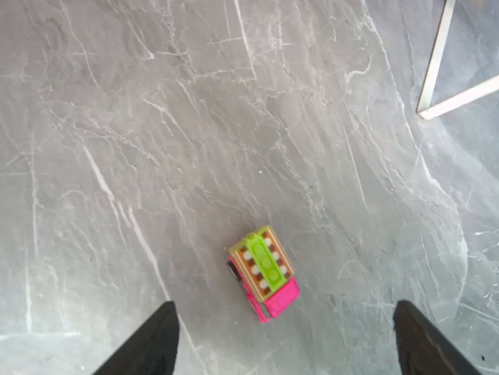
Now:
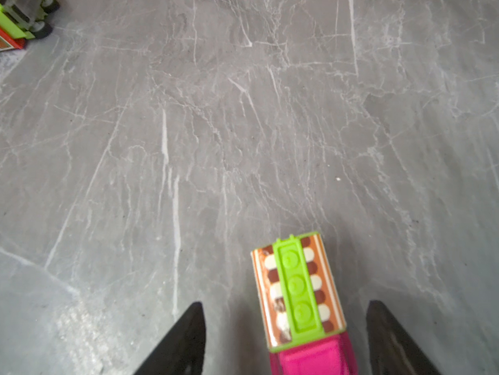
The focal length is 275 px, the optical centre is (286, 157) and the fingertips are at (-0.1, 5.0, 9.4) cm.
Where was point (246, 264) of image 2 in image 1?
[213, 253]
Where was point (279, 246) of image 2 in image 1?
[251, 244]
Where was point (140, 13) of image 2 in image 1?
out of view
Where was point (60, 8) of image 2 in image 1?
out of view
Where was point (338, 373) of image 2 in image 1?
[295, 294]
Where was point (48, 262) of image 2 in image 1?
[30, 326]
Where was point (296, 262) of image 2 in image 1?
[263, 249]
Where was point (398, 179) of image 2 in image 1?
[298, 161]
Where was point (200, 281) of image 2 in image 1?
[183, 279]
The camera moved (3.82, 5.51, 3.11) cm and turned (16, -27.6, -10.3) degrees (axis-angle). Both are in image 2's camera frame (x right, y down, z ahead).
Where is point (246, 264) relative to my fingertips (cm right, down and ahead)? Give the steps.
Same point in image 1: (213, 253)
Lens distortion: small
Corrected for the turn = (213, 253) rotated by (-16, 27.6, 10.3) degrees = (322, 343)
Parallax in y = 343 - 264 = 79 px
Pixels from centre = 343 - 157 = 186 px
Depth = (focal length × move down - pixels from centre × move ahead) / parallax = (275 × 5.51 - 186 × 3.11) / 79 = (1515.25 - 578.46) / 79 = 936.79 / 79 = 11.9 cm
Right of the camera ≈ -1.7 cm
Down from the camera ≈ 4.3 cm
Offset = (right, down, depth) - fingertips = (-1.7, 4.3, 11.9) - (-0.1, 5.0, 9.4) = (-1.6, -0.7, 2.5) cm
Between the fingers? no
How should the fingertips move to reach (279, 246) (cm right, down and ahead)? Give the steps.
Same point in image 1: (251, 244)
Lens distortion: small
Corrected for the turn = (251, 244) rotated by (-16, 27.6, 10.3) degrees = (366, 351)
Parallax in y = 351 - 246 = 105 px
Pixels from centre = 351 - 157 = 194 px
Depth = (focal length × move down - pixels from centre × move ahead) / parallax = (275 × 5.51 - 194 × 3.11) / 105 = (1515.25 - 603.34) / 105 = 911.91 / 105 = 8.7 cm
Right of the camera ≈ -0.2 cm
Down from the camera ≈ 2.6 cm
Offset = (right, down, depth) - fingertips = (-0.2, 2.6, 8.7) - (-0.1, 5.0, 9.4) = (-0.1, -2.4, -0.7) cm
Between the fingers? no
